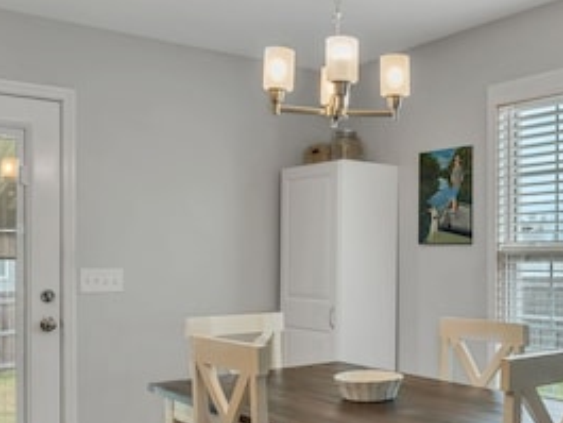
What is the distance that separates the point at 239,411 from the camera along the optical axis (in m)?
2.17

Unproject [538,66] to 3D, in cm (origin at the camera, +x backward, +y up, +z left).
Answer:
(-341, 68, -120)

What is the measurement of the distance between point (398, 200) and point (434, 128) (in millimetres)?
476

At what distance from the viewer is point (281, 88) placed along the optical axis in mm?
2390

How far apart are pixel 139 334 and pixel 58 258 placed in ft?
1.89

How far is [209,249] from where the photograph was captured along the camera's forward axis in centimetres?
439

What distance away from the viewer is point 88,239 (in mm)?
4050

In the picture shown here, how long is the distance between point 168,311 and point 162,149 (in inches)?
34.7

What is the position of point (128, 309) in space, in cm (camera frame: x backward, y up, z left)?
(-414, -53, 79)

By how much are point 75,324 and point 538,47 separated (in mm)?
2662

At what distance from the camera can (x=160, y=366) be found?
13.8 ft

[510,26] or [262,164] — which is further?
[262,164]

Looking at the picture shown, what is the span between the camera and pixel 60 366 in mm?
3963

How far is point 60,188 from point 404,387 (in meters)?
2.19

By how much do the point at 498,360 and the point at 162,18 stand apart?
2.34m

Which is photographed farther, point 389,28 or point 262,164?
point 262,164

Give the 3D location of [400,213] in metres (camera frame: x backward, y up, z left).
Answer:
(-4.24, -0.01, -0.68)

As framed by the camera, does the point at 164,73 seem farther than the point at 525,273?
Yes

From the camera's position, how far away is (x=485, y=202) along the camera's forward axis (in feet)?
12.1

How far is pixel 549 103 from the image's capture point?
3373mm

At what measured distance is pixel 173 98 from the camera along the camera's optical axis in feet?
14.2
